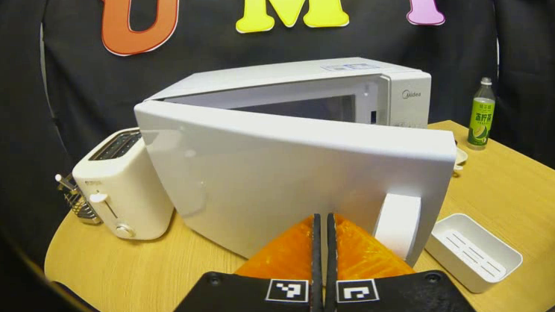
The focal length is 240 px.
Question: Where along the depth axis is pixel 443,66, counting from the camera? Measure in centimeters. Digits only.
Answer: 64.3

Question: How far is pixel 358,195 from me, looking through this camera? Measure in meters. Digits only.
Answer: 0.137

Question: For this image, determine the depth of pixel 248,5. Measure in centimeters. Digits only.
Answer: 55.7

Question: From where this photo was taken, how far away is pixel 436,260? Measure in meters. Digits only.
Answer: 0.242

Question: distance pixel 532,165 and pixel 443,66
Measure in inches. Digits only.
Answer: 20.8

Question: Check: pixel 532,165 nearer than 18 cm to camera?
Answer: no

